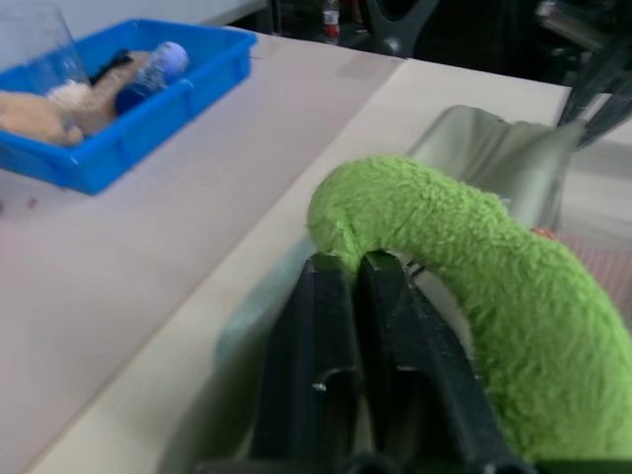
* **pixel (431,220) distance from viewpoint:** 0.089 metres
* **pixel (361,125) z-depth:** 0.497 metres
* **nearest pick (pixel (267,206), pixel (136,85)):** Pixel (267,206)
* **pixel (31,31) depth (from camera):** 0.442 metres
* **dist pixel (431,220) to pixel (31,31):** 0.550 metres
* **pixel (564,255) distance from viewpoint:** 0.075 metres
